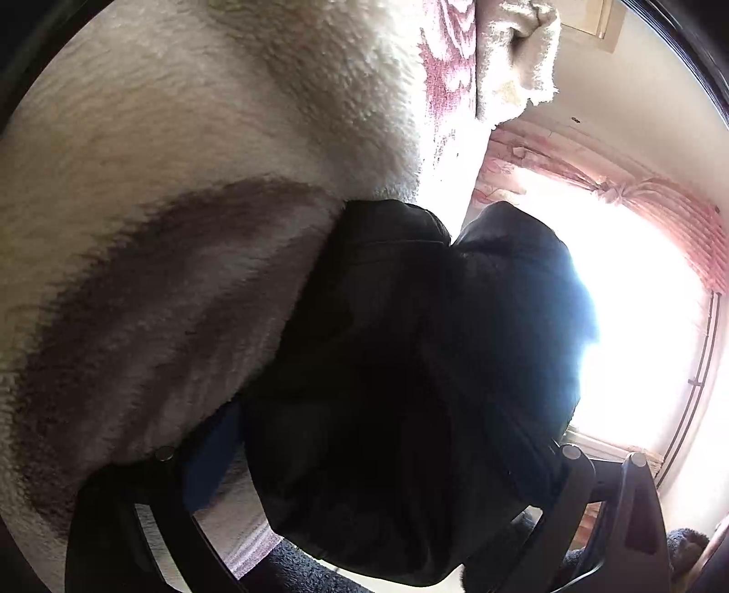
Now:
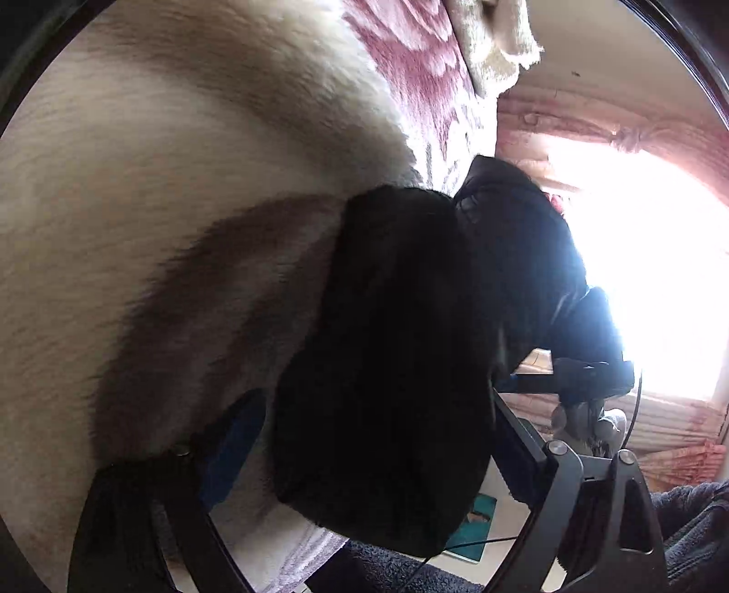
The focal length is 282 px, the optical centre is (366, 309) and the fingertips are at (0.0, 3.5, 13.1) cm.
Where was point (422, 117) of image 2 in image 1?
[425, 127]
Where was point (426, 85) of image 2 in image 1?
[438, 97]
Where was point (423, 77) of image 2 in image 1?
[437, 88]
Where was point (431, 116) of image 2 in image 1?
[433, 129]
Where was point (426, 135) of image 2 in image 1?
[424, 146]
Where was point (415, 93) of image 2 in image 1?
[426, 102]
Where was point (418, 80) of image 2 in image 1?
[432, 89]
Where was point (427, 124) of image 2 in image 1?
[428, 136]
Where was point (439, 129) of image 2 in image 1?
[437, 143]
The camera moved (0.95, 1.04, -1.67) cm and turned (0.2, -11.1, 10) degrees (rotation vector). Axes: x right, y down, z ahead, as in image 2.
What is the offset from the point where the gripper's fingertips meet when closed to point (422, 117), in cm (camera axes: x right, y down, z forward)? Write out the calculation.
Match in image 1: (425, 127)
Lens distortion: too large to triangulate
Estimated depth ≈ 19.9 cm
Right of the camera ≈ 4.8 cm
Down from the camera ≈ -16.7 cm
Offset = (right, down, depth) - fingertips = (4.8, -16.7, 19.9) - (0.0, 3.5, 13.1) = (4.8, -20.2, 6.8) cm
Between the fingers? no
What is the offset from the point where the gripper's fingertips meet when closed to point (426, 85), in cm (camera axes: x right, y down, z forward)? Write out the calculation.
Match in image 1: (438, 97)
Lens distortion: too large to triangulate
Estimated depth ≈ 19.8 cm
Right of the camera ≈ 5.6 cm
Down from the camera ≈ -21.0 cm
Offset = (right, down, depth) - fingertips = (5.6, -21.0, 19.8) - (0.0, 3.5, 13.1) = (5.6, -24.5, 6.7) cm
Between the fingers? no
